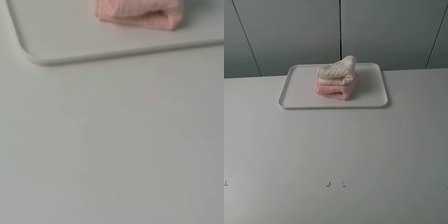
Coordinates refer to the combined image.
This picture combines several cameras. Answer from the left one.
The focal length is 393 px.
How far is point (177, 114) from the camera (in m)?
0.514
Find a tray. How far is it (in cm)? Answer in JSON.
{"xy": [61, 39], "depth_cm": 56.4}
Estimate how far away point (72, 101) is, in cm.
50.0
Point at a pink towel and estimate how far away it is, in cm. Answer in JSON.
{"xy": [139, 11], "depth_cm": 57.0}
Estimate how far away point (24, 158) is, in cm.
43.7
